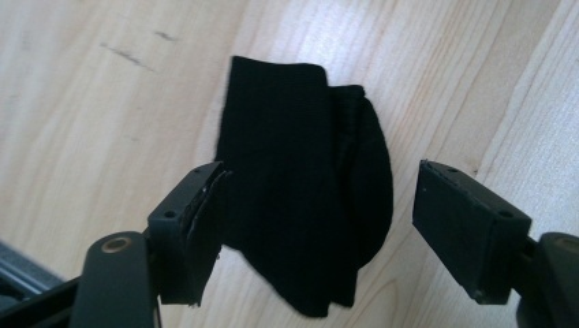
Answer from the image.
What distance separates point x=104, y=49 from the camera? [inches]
7.2
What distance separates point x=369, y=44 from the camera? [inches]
5.9
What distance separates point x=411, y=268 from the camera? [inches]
6.1
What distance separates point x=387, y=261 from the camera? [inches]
6.2
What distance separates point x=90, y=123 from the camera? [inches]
7.4
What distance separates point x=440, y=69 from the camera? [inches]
5.7
